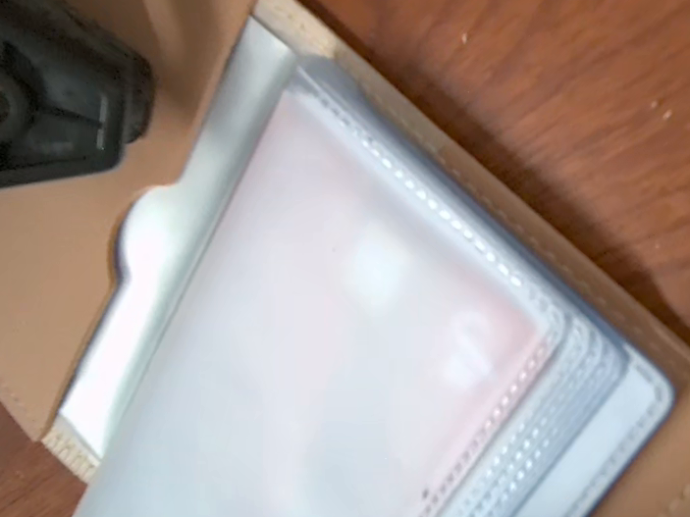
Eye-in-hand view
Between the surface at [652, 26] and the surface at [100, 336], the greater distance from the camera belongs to the surface at [100, 336].
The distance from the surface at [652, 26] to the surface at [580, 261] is 3.0 centimetres.
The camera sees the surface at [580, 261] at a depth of 8.6 centimetres.
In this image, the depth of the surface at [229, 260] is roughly 11.4 centimetres.
